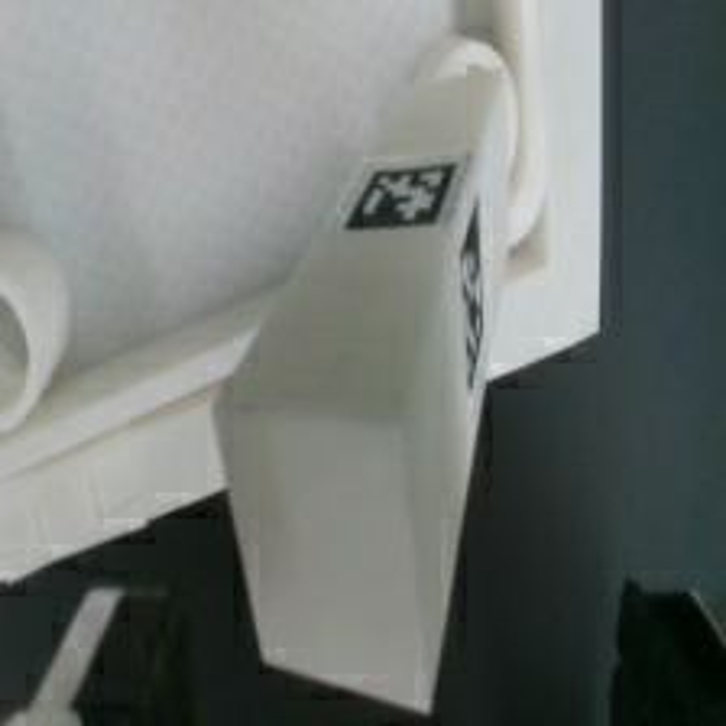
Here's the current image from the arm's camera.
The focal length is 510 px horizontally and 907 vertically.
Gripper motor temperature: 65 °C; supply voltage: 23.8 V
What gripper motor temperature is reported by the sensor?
65 °C
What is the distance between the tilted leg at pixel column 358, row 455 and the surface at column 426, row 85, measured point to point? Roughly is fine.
4 in
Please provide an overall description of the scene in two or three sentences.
A long, white, angular piece bearing black-and-white square markers extends from the upper right towards the bottom of the view. Behind it lies a flat white panel with a raised rim and rounded, ring-like features, resting on a dark surface. Parts of what appear to be the gripper are visible at the lower corners.
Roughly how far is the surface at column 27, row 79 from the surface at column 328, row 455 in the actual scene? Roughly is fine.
6 in
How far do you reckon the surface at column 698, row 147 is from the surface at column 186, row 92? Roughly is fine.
8 in
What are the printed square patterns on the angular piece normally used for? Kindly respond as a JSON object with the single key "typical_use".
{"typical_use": "allowing a camera to identify an object and estimate its position and orientation"}
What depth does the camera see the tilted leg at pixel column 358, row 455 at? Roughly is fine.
3 in
